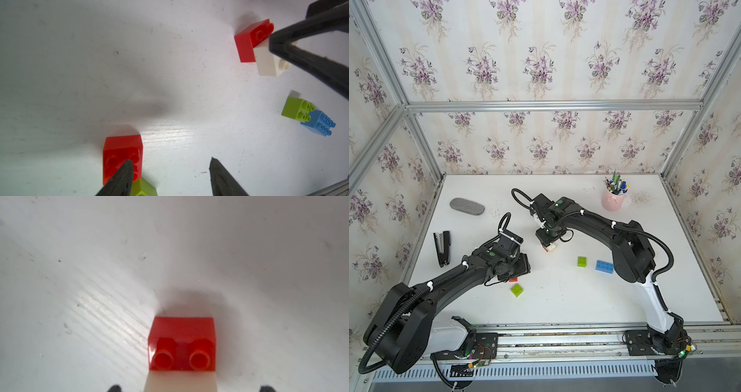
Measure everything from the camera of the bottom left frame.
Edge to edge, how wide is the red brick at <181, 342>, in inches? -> Best guess: 1.2 inches.
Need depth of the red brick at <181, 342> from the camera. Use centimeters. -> Depth: 11.3 centimeters.
